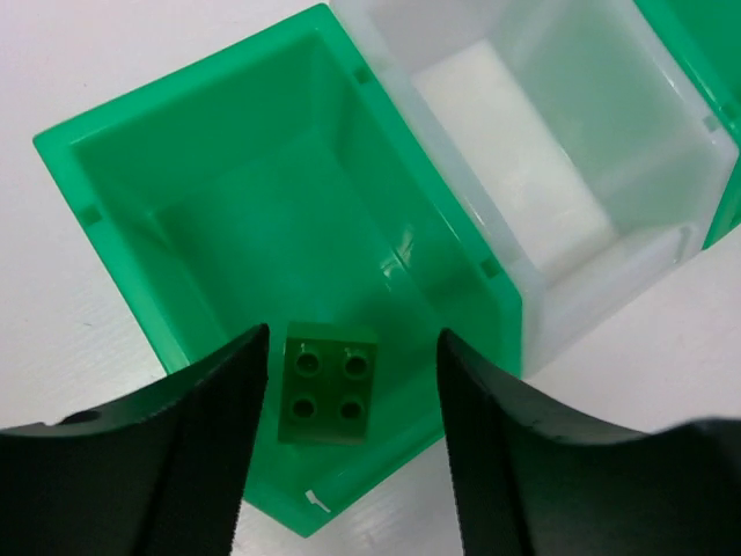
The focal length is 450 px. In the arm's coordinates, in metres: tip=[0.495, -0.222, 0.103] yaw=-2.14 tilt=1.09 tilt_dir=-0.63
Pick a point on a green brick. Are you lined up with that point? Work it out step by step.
Green brick: pixel (330, 359)
Spot straight below the gripper: (350, 334)
Error right in the image ≈ -0.007 m
Error up in the image ≈ -0.008 m
Image right, in the arm's axes = (cos(yaw), sin(yaw)) = (cos(-2.14), sin(-2.14)) = (-0.539, -0.842)
Image up, in the arm's axes = (-sin(yaw), cos(yaw)) = (0.842, -0.539)
Move = error right * image right + error up * image up = -0.007 * (-0.539, -0.842) + (-0.008) * (0.842, -0.539) = (-0.003, 0.010) m
Target = tip + move = (0.495, -0.222) + (-0.003, 0.010) = (0.492, -0.212) m
Distance to move = sqrt((-0.003)^2 + 0.010^2) = 0.010 m
Lined up (within 0.02 m)? 0.010 < 0.02, so yes
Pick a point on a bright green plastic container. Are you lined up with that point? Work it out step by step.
Bright green plastic container: pixel (256, 188)
Spot straight below the gripper: (350, 334)
Error right in the image ≈ -0.047 m
Error up in the image ≈ 0.083 m
Image right, in the arm's axes = (cos(yaw), sin(yaw)) = (cos(-2.14), sin(-2.14)) = (-0.539, -0.842)
Image up, in the arm's axes = (-sin(yaw), cos(yaw)) = (0.842, -0.539)
Move = error right * image right + error up * image up = -0.047 * (-0.539, -0.842) + 0.083 * (0.842, -0.539) = (0.095, -0.005) m
Target = tip + move = (0.495, -0.222) + (0.095, -0.005) = (0.590, -0.227) m
Distance to move = sqrt(0.095^2 + (-0.005)^2) = 0.095 m
Lined up (within 0.02 m)? 0.095 >= 0.02, so no
